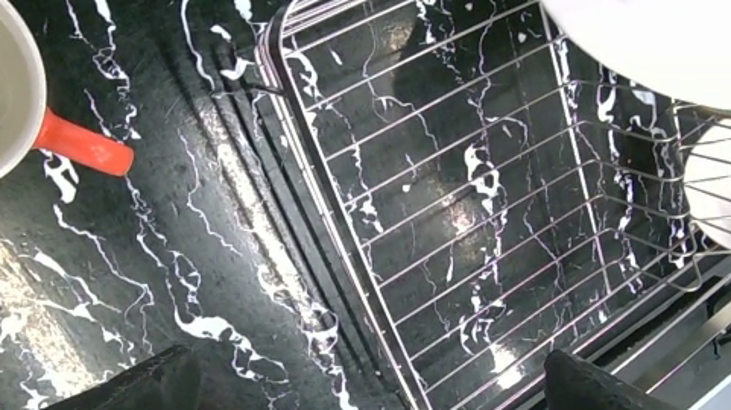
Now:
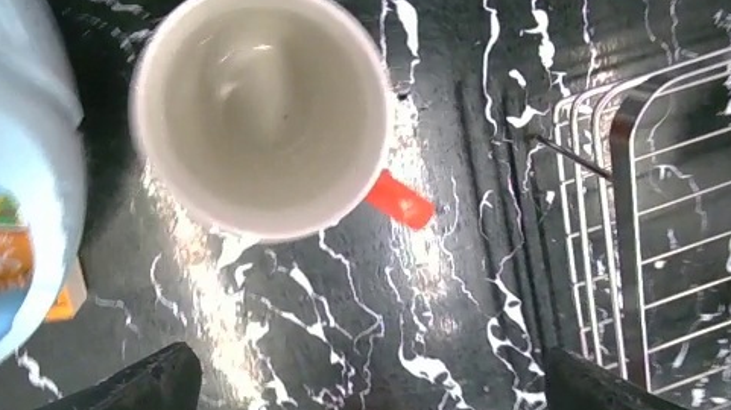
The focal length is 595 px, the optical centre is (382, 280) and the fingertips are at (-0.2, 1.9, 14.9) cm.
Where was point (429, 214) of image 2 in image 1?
[128, 158]
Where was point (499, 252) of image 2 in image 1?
[249, 201]
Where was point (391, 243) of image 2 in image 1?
[136, 210]
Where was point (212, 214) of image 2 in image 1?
out of view
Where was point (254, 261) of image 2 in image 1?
out of view
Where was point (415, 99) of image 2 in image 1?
[122, 65]
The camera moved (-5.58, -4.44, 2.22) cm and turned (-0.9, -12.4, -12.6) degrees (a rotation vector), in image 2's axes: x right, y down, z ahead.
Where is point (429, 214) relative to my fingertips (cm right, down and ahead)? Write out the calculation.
Match in image 1: (128, 158)
Lens distortion: small
With the camera's turn undone = (128, 158) rotated by (0.9, 12.4, 12.6) degrees = (299, 120)
Parallax in x = 299 - 429 = -130 px
Pixels from centre = 299 - 382 = -83 px
Depth = (focal length * move right - pixels from centre * move ahead) / parallax = (595 * (-5.58) - (-83) * 2.22) / (-130) = (-3320.1 - (-184.26)) / (-130) = -3135.84 / (-130) = 24.1 cm
Right of the camera = (x - centre x) * depth / focal length = (429 - 382) * 24.1 / 595 = 1.9 cm
Down from the camera = (y - centre y) * depth / focal length = (214 - 280) * 24.1 / 595 = -2.7 cm
Offset = (right, down, depth) - fingertips = (1.9, -2.7, 24.1) - (-0.2, 1.9, 14.9) = (2.1, -4.6, 9.2) cm
If I closed now, would that point be between the fingertips? no
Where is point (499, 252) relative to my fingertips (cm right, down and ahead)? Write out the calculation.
Match in image 1: (249, 201)
Lens distortion: small
With the camera's turn undone = (249, 201) rotated by (0.9, 12.4, 12.6) degrees = (400, 181)
Parallax in x = 400 - 499 = -99 px
Pixels from centre = 400 - 382 = 18 px
Depth = (focal length * move right - pixels from centre * move ahead) / parallax = (595 * (-5.58) - 18 * 2.22) / (-99) = (-3320.1 - 39.96) / (-99) = -3360.06 / (-99) = 33.9 cm
Right of the camera = (x - centre x) * depth / focal length = (499 - 382) * 33.9 / 595 = 6.7 cm
Down from the camera = (y - centre y) * depth / focal length = (252 - 280) * 33.9 / 595 = -1.6 cm
Offset = (right, down, depth) - fingertips = (6.7, -1.6, 33.9) - (-0.2, 1.9, 14.9) = (6.9, -3.5, 19.0) cm
If I closed now, would that point be between the fingertips? no
